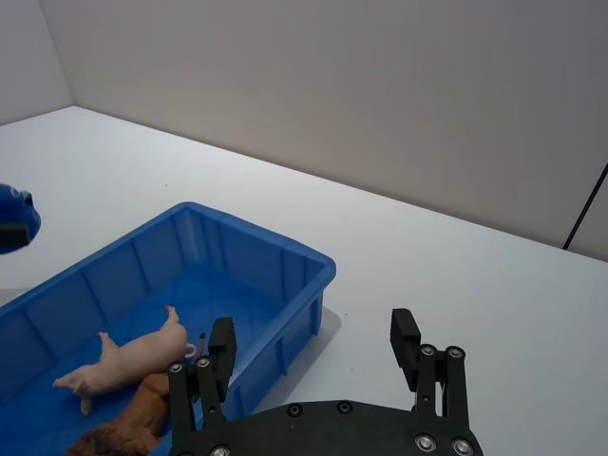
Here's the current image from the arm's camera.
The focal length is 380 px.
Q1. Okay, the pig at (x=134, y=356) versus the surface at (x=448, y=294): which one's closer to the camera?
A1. the pig at (x=134, y=356)

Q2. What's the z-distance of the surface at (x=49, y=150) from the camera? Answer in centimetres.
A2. approx. 63.5 centimetres

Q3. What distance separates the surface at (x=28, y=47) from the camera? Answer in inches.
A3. approx. 28.2 inches

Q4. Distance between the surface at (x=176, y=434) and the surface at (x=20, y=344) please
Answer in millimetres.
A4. approx. 220 millimetres

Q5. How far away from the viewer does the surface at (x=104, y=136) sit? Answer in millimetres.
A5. approx. 684 millimetres

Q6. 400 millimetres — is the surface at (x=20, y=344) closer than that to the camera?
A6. yes

